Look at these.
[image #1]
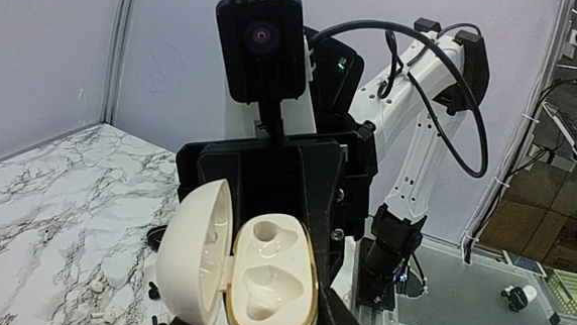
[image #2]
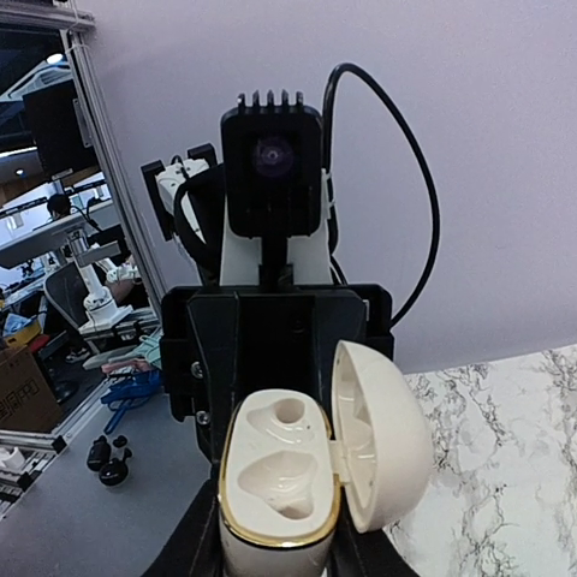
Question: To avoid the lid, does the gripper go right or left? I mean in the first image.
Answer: right

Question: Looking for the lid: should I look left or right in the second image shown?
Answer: right

